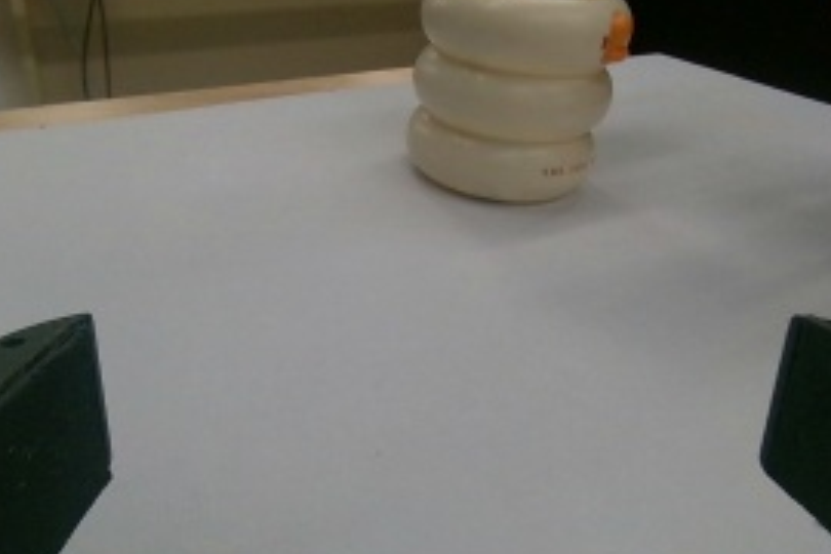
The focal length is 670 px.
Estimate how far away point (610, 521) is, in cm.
18.5
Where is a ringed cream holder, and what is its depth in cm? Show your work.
Position in the image: (509, 69)
Opposite edges: (413, 74), (611, 101)
Size in pixels = √((611 - 413)² + (101 - 74)²) = 200 px
Actual size ≈ 9.9 cm
Distance from the camera = focal length × actual size / size in pixels = 670 × 9.9 / 200 = 33.2 cm
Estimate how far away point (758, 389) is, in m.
0.24
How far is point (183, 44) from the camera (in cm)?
149.2
